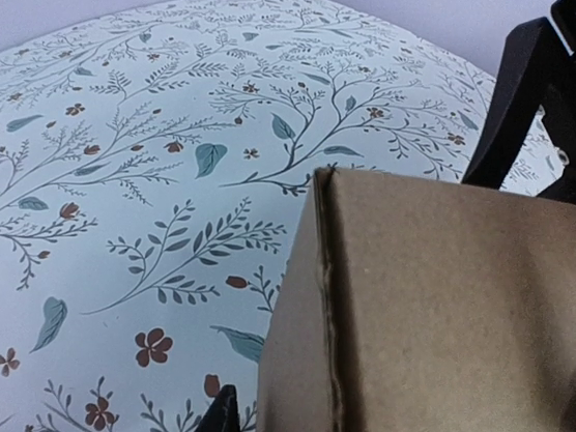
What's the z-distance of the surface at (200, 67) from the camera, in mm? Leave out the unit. 293
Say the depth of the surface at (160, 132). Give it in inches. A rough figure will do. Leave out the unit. 9
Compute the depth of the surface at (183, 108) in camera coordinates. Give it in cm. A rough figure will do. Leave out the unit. 24
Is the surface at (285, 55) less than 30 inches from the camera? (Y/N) Y.
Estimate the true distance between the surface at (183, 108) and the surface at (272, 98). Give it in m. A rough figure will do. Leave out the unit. 0.07
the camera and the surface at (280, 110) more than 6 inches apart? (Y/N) Y.
